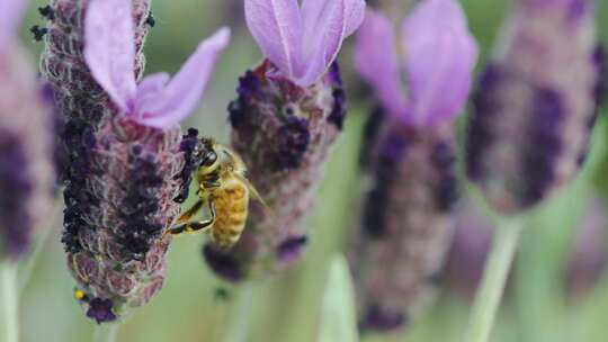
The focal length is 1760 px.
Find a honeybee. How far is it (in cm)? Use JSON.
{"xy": [218, 195], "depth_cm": 20.4}
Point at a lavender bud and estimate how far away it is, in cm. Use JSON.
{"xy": [278, 164], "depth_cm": 20.4}
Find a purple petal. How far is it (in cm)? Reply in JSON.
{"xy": [381, 61], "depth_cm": 23.5}
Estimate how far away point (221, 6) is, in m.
0.333
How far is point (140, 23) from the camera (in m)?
0.184
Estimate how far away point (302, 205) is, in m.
0.209
